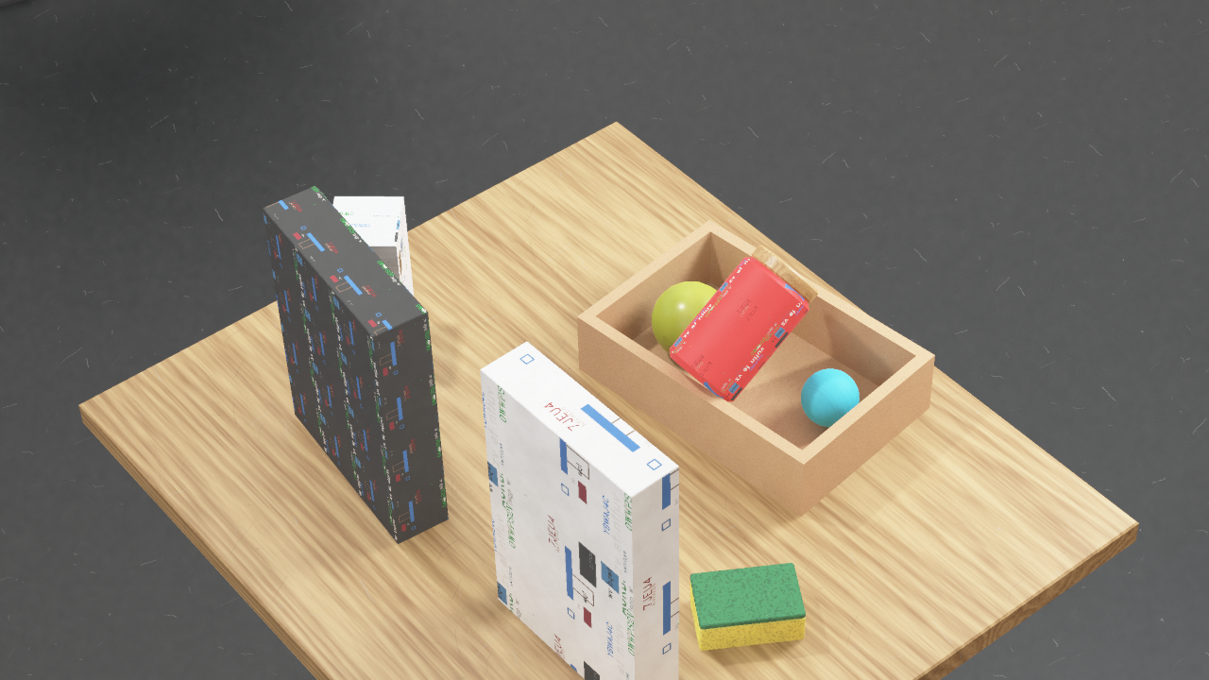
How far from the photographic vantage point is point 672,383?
239.6 centimetres

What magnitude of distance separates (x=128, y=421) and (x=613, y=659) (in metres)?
0.619

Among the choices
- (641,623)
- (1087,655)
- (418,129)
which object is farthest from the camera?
(418,129)

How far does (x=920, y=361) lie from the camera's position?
2403mm

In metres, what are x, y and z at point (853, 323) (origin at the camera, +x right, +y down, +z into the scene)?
(0.251, -0.017, 2.454)

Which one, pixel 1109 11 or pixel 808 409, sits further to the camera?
pixel 1109 11

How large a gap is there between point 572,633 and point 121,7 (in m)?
2.217

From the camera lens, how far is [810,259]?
11.845 ft

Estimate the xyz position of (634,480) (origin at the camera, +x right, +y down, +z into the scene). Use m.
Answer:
(0.024, 0.114, 1.982)

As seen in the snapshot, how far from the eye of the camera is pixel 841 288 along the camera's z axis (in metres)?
3.564

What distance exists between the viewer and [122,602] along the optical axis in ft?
10.386

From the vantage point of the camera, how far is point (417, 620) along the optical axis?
227.7cm

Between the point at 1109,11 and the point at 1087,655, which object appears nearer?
the point at 1087,655

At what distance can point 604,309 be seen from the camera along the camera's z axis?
246.6 cm

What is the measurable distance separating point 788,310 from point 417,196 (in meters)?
1.458

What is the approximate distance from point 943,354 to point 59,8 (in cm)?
164.4

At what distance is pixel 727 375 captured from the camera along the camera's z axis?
2362 millimetres
